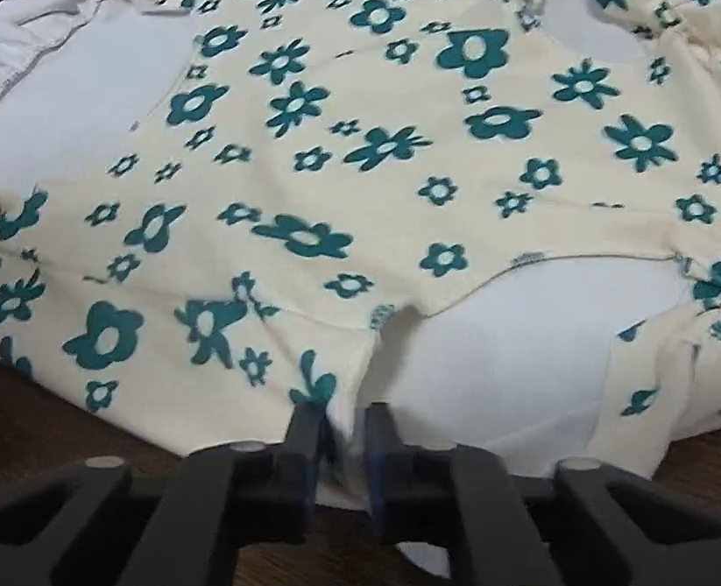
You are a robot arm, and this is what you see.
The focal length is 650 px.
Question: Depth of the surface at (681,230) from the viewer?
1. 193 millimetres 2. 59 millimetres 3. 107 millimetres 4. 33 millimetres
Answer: 1

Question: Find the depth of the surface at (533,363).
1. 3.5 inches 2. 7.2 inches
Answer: 2

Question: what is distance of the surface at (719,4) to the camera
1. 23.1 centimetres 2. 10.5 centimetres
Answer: 1

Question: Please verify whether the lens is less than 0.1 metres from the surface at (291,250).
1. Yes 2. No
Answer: 2

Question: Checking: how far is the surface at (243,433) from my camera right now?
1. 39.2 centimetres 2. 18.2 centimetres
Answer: 2

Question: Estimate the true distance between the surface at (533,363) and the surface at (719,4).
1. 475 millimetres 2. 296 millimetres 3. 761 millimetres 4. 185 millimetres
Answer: 4

